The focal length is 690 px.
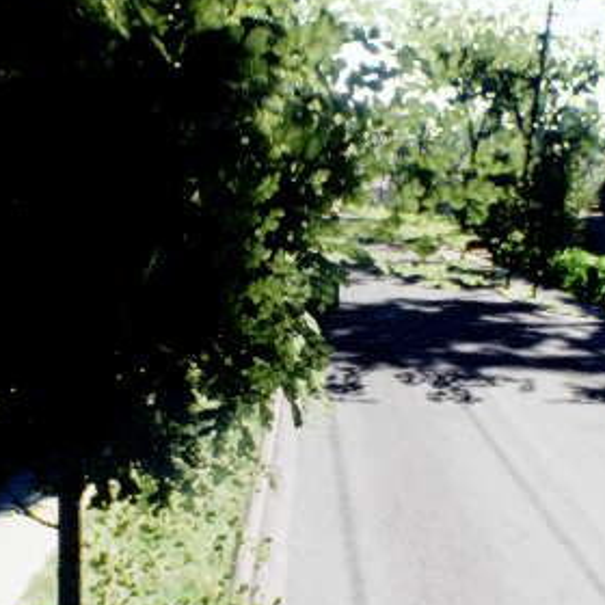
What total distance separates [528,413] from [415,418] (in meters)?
2.49

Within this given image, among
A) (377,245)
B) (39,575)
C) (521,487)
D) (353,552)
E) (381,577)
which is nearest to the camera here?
(39,575)

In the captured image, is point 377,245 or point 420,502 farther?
point 377,245

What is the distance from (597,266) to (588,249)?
2810 centimetres

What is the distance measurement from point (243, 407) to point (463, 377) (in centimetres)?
1293

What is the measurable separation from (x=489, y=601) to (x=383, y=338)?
12.8m

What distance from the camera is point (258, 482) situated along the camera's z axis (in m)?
9.07

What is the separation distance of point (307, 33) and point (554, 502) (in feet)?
27.7

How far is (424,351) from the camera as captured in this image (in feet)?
60.4

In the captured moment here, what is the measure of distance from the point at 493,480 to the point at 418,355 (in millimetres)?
7784

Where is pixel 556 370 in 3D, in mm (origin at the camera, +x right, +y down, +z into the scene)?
(6369, 1783, 17364)

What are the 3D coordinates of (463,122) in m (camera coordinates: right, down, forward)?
(0.76, -0.83, 3.34)

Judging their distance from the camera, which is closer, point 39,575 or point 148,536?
point 39,575

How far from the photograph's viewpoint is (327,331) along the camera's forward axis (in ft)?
65.5

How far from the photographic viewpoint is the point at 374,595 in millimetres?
6950

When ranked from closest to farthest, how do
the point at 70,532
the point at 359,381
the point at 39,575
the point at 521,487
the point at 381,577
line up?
the point at 70,532, the point at 39,575, the point at 381,577, the point at 521,487, the point at 359,381

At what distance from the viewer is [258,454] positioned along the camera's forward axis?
10.1 metres

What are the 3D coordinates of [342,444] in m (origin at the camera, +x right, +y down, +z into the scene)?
(0.66, 2.36, 11.16)

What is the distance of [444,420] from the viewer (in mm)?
12788

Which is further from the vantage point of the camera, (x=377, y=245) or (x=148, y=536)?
(x=377, y=245)

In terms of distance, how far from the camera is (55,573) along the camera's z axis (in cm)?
665

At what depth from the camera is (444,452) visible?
11.1 metres

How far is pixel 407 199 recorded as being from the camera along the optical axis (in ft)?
11.0
